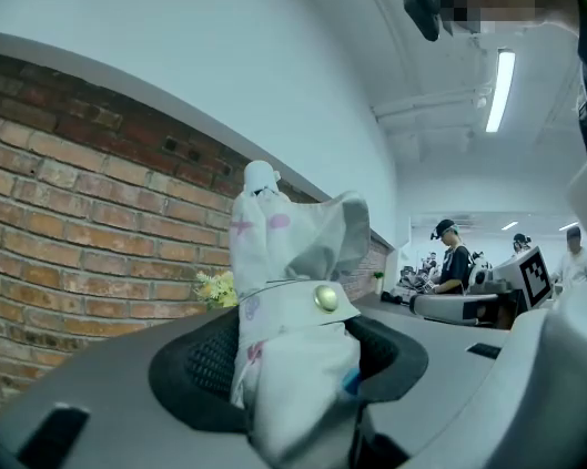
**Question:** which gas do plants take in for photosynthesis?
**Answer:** Carbon dioxide

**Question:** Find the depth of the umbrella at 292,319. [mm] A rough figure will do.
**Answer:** 61 millimetres or so.

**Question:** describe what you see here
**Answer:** A folded white patterned item with a snap strap is up close between black textured pads, with a brick wall on the left and people working around equipment in the background.

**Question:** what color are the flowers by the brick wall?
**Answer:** The flowers are yellow.

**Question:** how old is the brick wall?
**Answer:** Can't tell from a photo

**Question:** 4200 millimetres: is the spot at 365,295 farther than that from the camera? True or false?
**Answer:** false

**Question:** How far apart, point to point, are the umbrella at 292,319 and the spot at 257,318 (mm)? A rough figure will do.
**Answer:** Roughly 14 millimetres.

